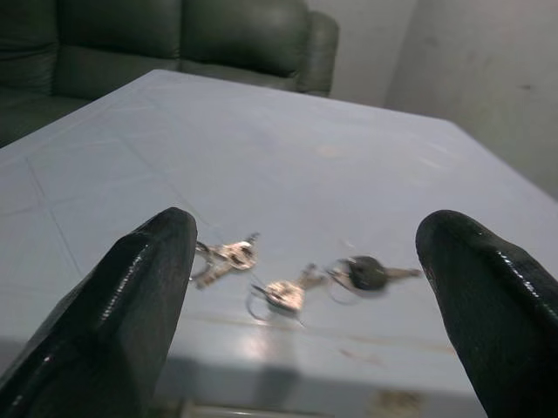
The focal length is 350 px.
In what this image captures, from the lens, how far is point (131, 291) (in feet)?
0.205

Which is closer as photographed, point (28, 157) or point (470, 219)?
point (470, 219)

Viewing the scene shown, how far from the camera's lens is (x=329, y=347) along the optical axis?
9.26 inches

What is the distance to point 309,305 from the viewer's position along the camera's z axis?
0.870 ft

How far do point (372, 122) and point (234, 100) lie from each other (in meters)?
0.333

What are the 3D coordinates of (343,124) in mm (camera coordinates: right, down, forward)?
(153, -182, 812)

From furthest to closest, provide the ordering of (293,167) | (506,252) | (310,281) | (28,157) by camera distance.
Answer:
(293,167) > (28,157) > (310,281) > (506,252)

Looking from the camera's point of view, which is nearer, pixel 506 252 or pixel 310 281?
pixel 506 252

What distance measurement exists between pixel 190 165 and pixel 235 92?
0.490 m

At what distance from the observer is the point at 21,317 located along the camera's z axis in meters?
0.213

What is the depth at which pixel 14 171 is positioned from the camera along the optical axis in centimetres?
35.1

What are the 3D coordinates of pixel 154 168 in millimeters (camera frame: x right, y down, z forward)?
(-141, -41, 413)

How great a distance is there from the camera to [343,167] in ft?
1.704

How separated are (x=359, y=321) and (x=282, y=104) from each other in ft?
2.252

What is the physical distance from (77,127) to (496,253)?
52.0cm

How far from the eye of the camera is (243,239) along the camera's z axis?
320mm

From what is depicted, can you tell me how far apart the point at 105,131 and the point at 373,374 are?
1.439ft

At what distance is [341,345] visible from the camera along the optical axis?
0.239 meters

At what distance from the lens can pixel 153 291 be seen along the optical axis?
7.0 cm

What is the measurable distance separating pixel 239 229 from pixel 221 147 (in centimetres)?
20.3

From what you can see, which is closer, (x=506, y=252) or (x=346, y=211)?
(x=506, y=252)

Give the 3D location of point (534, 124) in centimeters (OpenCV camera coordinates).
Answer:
(65.3, -20.2, 89.7)

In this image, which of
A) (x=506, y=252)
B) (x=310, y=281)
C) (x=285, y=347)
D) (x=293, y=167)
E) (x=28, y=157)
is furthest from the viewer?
(x=293, y=167)
